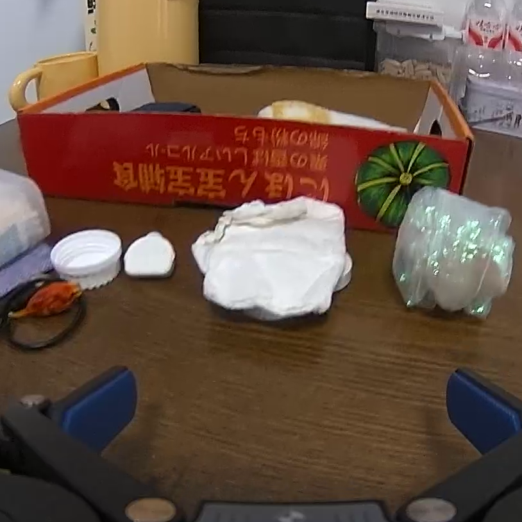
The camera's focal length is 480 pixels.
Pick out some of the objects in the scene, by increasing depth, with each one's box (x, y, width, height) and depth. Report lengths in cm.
iridescent plastic bag: [392, 187, 122, 130], 20.9 cm
white cloth: [192, 197, 159, 123], 24.1 cm
small white plastic object: [51, 230, 71, 60], 24.3 cm
small white plastic object: [124, 232, 52, 46], 25.5 cm
red cardboard box: [18, 64, 455, 166], 30.0 cm
yellow mug: [8, 51, 90, 61], 54.7 cm
clear plastic container: [375, 21, 86, 67], 57.2 cm

